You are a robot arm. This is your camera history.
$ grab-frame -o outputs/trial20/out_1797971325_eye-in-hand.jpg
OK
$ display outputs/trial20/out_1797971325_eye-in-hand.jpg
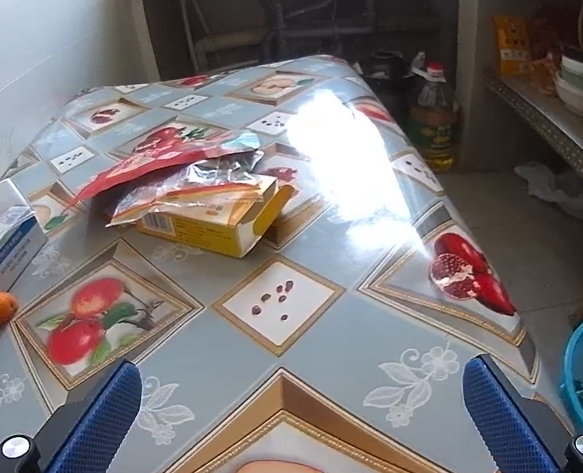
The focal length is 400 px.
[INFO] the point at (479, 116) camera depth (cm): 104.5
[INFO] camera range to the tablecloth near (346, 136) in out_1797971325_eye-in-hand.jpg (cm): 43.7
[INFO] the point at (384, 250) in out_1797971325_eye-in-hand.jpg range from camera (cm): 29.0
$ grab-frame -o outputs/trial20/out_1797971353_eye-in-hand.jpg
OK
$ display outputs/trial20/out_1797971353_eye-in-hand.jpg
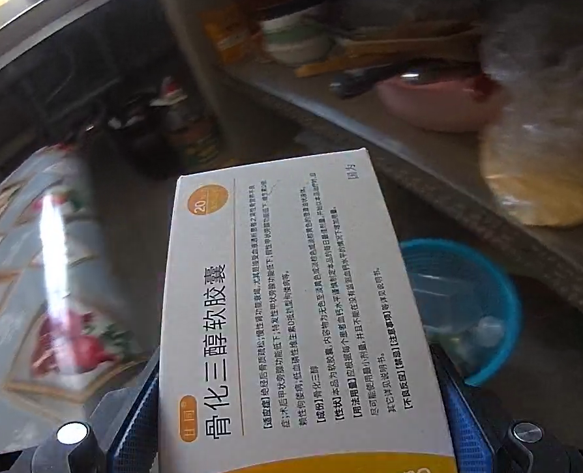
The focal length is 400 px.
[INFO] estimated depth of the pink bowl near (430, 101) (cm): 47.0
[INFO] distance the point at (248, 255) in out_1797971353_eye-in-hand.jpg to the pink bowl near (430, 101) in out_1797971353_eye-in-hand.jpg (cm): 44.1
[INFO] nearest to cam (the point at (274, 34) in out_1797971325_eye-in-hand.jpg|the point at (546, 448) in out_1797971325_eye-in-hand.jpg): point at (546, 448) in out_1797971325_eye-in-hand.jpg
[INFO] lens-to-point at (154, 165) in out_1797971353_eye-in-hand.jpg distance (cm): 129.7
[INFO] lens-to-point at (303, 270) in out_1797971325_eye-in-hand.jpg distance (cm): 29.0
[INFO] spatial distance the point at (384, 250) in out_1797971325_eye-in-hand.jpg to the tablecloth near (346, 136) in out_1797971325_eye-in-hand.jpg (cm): 19.2
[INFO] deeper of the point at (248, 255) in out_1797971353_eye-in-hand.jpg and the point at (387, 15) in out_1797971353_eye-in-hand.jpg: point at (387, 15) in out_1797971353_eye-in-hand.jpg
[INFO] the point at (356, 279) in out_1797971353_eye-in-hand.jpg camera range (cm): 10.6
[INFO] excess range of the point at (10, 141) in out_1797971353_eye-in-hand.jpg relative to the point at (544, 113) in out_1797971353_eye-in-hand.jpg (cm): 110.8
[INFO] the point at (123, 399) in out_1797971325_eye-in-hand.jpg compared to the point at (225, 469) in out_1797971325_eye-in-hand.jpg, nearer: point at (123, 399) in out_1797971325_eye-in-hand.jpg
